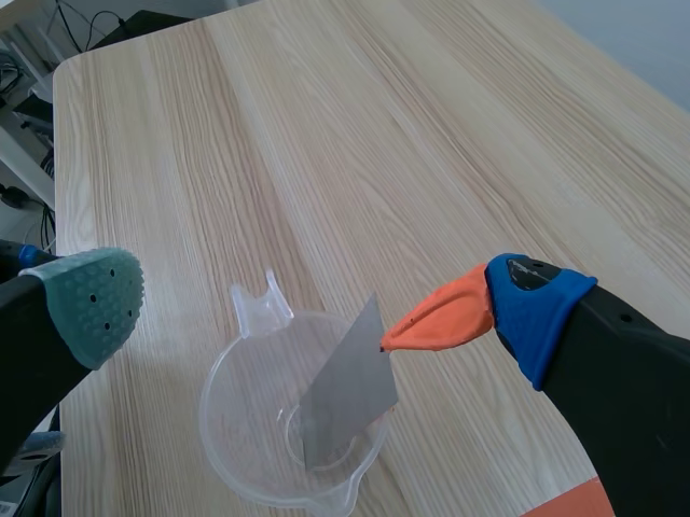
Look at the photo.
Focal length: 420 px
What depth would a depth sensor at the camera report for pixel column 349, row 38?
Answer: 535mm
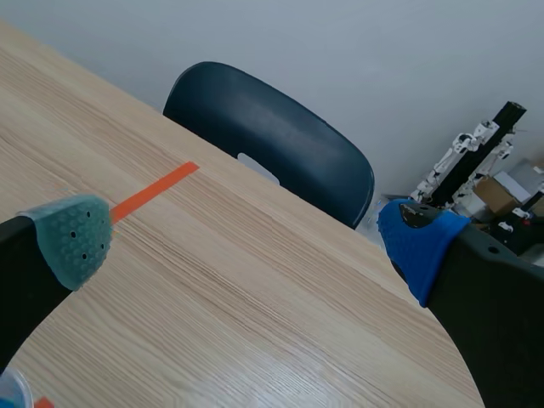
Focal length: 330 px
What depth would a depth sensor at the camera report for pixel column 80, row 312?
Answer: 308mm
